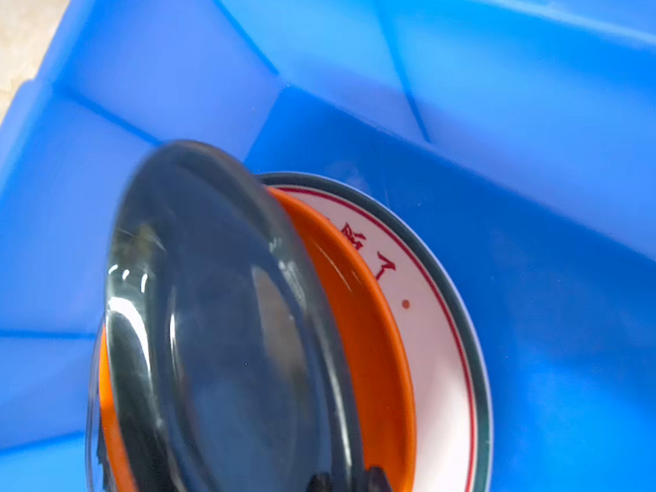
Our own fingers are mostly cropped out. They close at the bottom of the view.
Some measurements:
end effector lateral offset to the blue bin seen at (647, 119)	Right: 6.5 cm
